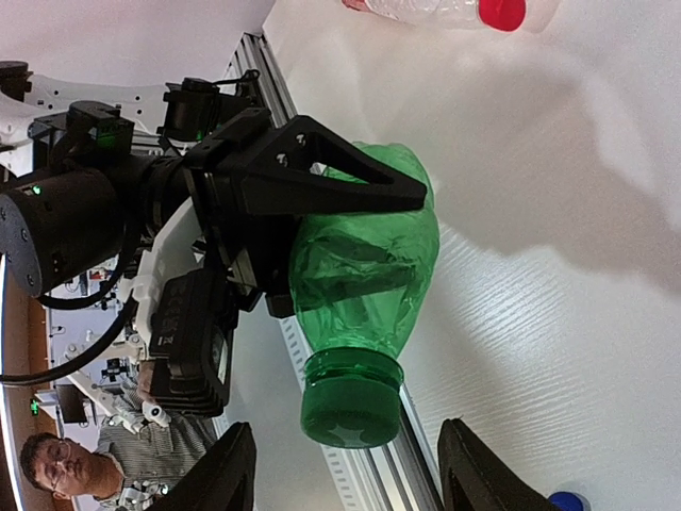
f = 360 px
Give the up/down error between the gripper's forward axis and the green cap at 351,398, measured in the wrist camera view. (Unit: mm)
Up: 13 millimeters

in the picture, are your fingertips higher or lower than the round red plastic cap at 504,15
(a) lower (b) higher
a

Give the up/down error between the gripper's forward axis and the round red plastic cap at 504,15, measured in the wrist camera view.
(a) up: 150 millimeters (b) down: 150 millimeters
a

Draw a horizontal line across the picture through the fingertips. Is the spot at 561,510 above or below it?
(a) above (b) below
b

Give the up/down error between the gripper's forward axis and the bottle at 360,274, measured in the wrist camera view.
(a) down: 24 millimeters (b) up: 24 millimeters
b

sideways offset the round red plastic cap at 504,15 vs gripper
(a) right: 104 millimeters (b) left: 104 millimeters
a

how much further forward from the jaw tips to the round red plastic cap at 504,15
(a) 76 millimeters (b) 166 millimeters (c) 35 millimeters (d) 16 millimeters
b

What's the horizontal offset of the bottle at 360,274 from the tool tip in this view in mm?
Right: 6 millimeters

